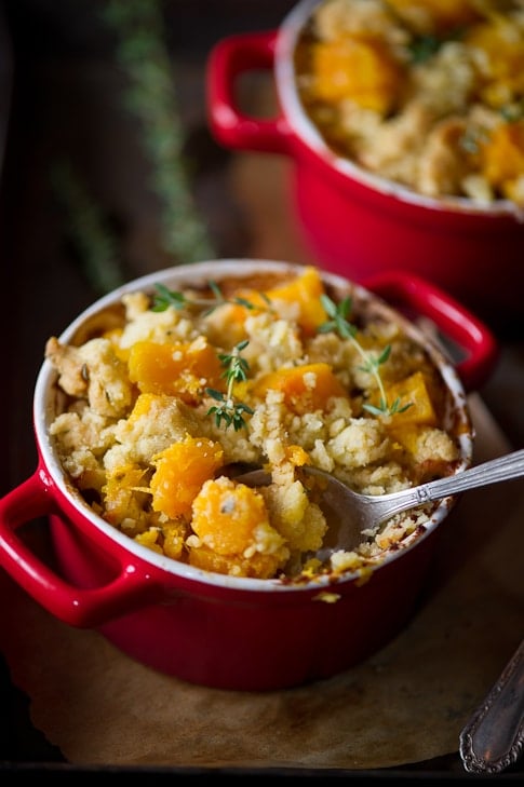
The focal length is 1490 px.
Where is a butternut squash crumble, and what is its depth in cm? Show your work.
Pixel: (243, 416)
Edges: (58, 416), (454, 432)
Size in the image = sqrt((454 - 58)**2 + (432 - 416)**2) = 396 px
True size ~ 9.3 cm
Distance from the camera = focal length * true size / size in the image = 1490 * 9.3 / 396 = 35.0 cm
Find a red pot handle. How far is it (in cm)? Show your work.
Pixel: (444, 321)
Edges: (385, 271), (494, 366)
Size in the image = sqrt((494 - 385)**2 + (366 - 271)**2) = 145 px
True size ~ 3.8 cm
Distance from the camera = focal length * true size / size in the image = 1490 * 3.8 / 145 = 39.0 cm
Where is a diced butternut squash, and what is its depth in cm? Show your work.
Pixel: (234, 531)
Edges: (202, 487), (267, 577)
Size in the image = sqrt((267 - 202)**2 + (577 - 487)**2) = 111 px
True size ~ 2.4 cm
Distance from the camera = focal length * true size / size in the image = 1490 * 2.4 / 111 = 32.2 cm
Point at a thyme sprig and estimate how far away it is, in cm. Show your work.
Pixel: (367, 357)
Edges: (324, 294), (394, 412)
Size in the image = sqrt((394 - 324)**2 + (412 - 294)**2) = 137 px
True size ~ 3.4 cm
Distance from the camera = focal length * true size / size in the image = 1490 * 3.4 / 137 = 37.0 cm
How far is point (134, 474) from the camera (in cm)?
33.8
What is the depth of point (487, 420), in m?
0.421
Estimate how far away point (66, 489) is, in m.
0.337
